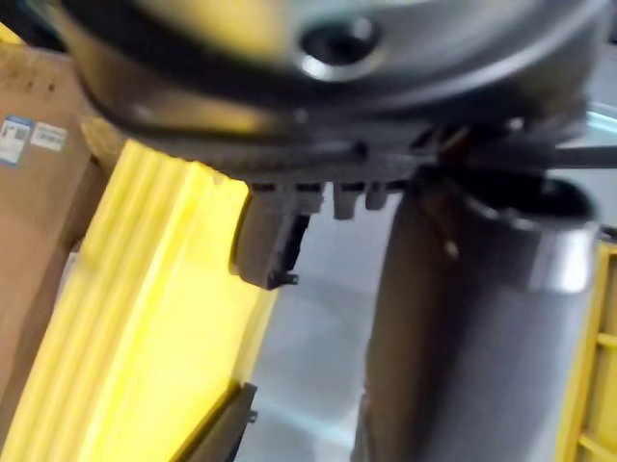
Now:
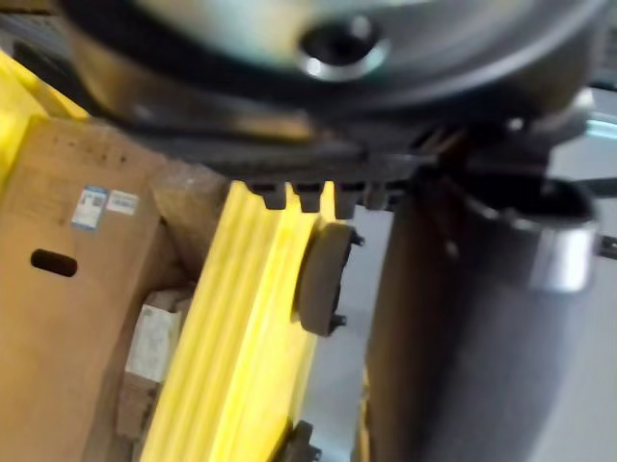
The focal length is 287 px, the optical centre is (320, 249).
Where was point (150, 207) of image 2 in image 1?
[79, 143]
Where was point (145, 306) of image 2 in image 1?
[71, 253]
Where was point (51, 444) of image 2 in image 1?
out of view
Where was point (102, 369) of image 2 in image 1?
[22, 318]
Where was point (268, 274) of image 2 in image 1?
[184, 208]
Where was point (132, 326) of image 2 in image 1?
[57, 275]
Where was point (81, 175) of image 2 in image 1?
[5, 104]
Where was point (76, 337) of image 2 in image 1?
out of view
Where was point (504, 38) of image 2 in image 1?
on the gripper
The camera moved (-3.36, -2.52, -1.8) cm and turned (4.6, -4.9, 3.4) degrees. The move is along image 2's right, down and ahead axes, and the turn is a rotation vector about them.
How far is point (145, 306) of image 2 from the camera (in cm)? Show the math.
In image 1: (71, 253)
Lens distortion: small
With the camera's turn undone = (71, 253) rotated by (-4.6, 4.9, -3.4) degrees = (111, 288)
Disparity in x = 111 - 145 = -34 px
Pixels from centre = 111 - 320 = -209 px
Depth = (focal length * move right - pixels from centre * move ahead) / disparity = (287 * (-3.36) - (-209) * (-1.8)) / (-34) = (-964.32 - 376.2) / (-34) = -1340.52 / (-34) = 39.4 cm
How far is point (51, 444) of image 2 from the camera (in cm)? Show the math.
In image 1: out of view, so can't triangulate
Depth: about 36.6 cm
